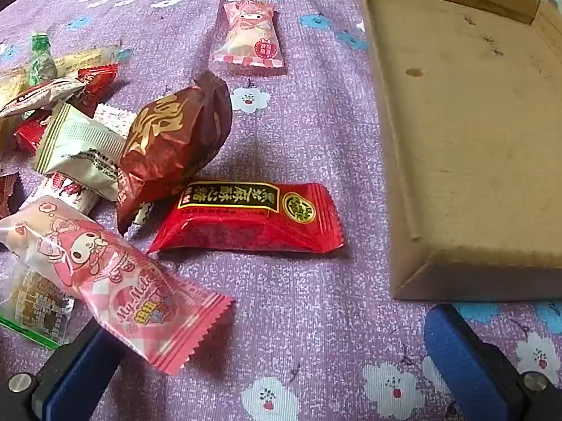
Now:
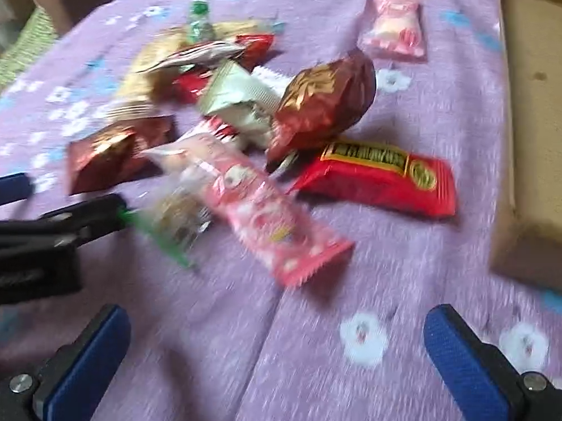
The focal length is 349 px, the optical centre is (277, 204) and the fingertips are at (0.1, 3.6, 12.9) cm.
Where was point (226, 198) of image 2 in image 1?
[79, 277]
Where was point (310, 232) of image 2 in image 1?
[180, 300]
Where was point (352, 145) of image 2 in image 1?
[212, 185]
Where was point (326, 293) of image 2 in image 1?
[216, 364]
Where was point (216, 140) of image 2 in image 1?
[60, 203]
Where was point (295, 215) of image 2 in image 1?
[160, 283]
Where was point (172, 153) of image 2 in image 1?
[12, 228]
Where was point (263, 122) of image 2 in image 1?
[109, 173]
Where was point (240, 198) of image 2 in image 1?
[93, 275]
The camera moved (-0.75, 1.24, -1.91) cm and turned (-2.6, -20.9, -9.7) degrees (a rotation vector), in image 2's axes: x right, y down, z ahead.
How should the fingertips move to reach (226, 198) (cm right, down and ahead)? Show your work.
Match in image 1: (79, 277)
Lens distortion: too large to triangulate
Depth by eye ≈ 12.8 cm
Right of the camera = (x − centre x) × depth ÷ focal length = (226 − 277) × 12.8 ÷ 349 = -1.9 cm
Down from the camera = (y − centre y) × depth ÷ focal length = (198 − 204) × 12.8 ÷ 349 = -0.2 cm
From the fingertips = (right, down, depth) − fingertips = (-1.9, -0.2, 12.8) − (0.1, 3.6, 12.9) = (-2.0, -3.8, -0.1) cm
Between the fingers? no
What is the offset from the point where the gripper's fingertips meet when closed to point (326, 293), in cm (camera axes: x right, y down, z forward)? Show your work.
Match in image 1: (216, 364)
Lens distortion: too large to triangulate
Depth by eye ≈ 12.4 cm
Right of the camera = (x − centre x) × depth ÷ focal length = (326 − 277) × 12.4 ÷ 349 = 1.7 cm
Down from the camera = (y − centre y) × depth ÷ focal length = (293 − 204) × 12.4 ÷ 349 = 3.2 cm
From the fingertips = (right, down, depth) − fingertips = (1.7, 3.2, 12.4) − (0.1, 3.6, 12.9) = (1.6, -0.4, -0.5) cm
Between the fingers? yes
